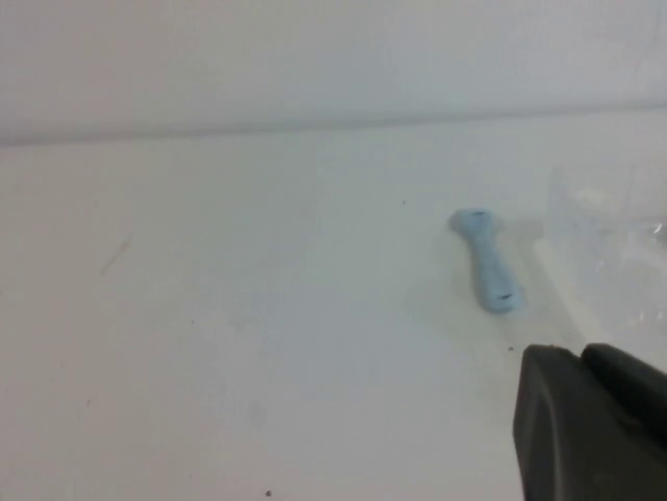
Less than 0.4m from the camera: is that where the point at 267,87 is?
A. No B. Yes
A
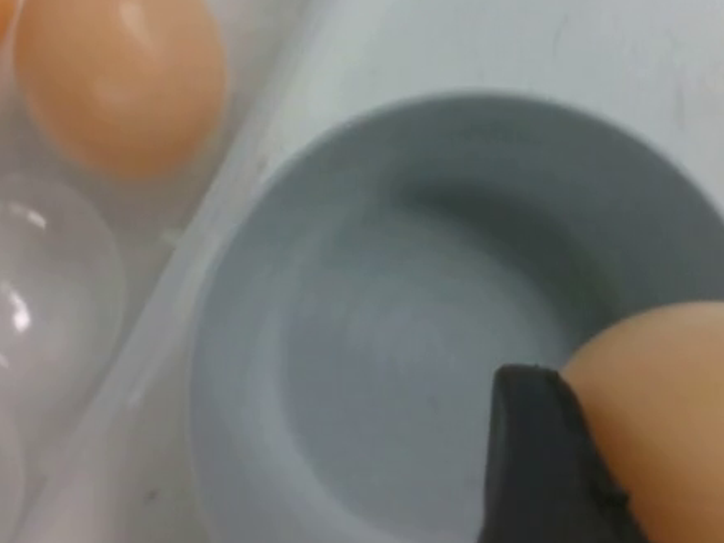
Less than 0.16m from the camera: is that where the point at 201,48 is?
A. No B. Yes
A
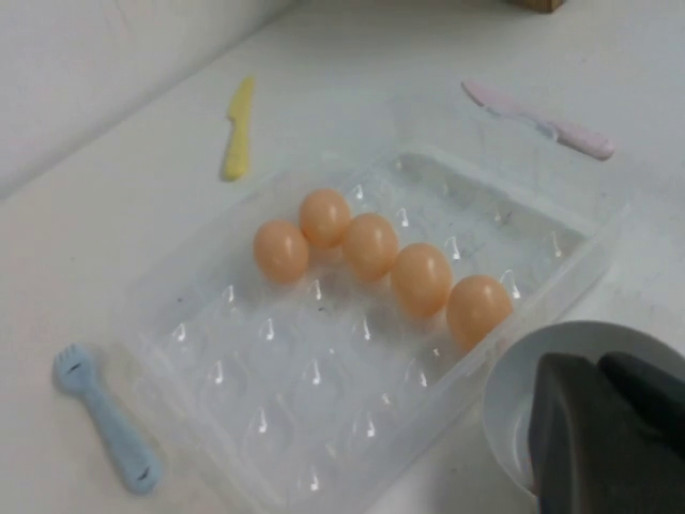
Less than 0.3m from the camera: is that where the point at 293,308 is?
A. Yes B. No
B
